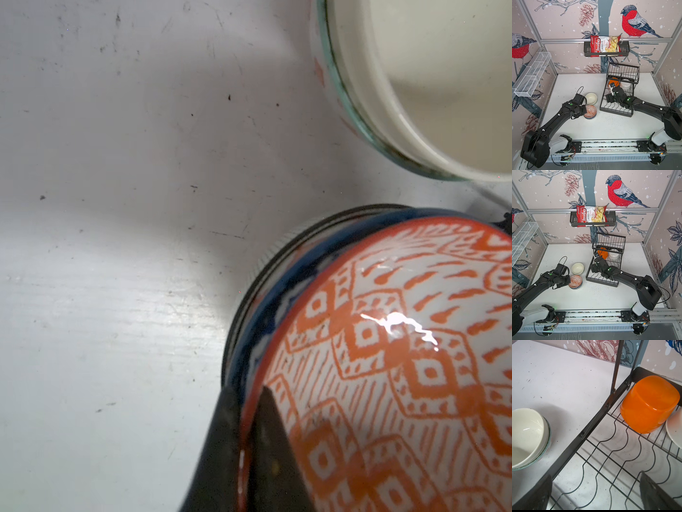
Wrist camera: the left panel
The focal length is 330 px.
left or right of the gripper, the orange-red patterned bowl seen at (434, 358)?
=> right
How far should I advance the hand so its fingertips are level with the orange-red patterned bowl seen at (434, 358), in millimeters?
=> 33
